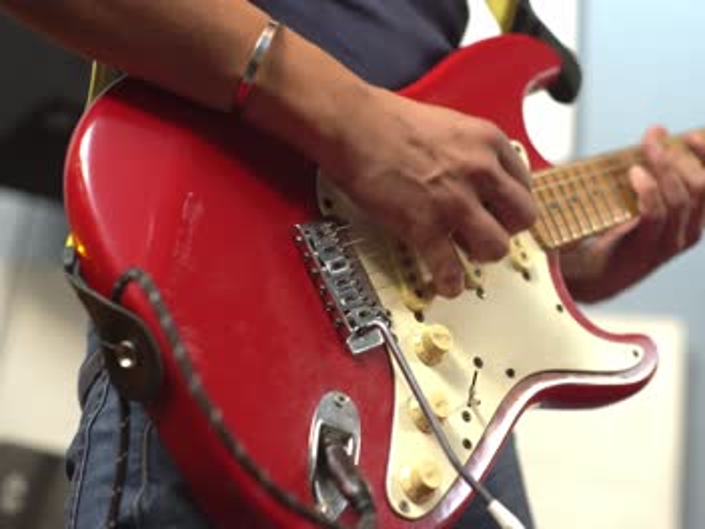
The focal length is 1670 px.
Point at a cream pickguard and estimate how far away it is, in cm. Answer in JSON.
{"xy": [471, 355], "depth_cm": 104.0}
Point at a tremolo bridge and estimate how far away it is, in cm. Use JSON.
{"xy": [343, 281], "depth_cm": 98.0}
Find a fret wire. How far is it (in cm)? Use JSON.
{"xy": [589, 199], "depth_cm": 122.1}
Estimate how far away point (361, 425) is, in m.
0.956
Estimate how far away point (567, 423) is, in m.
1.660
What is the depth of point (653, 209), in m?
1.303
